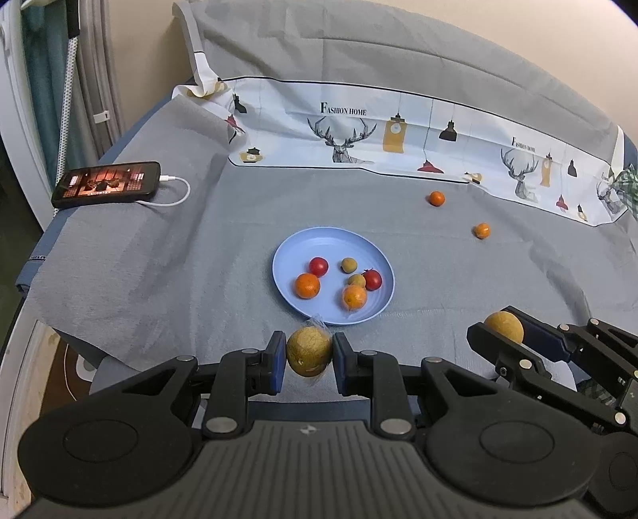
> Should a rope on the phone at (106,184) be pulled leftwards to centre it in the frame?
no
> If I put my fingers on the right side of the phone at (106,184), from the camera's view, are they between the phone at (106,184) and the yellow-green round fruit at (309,351)?
yes
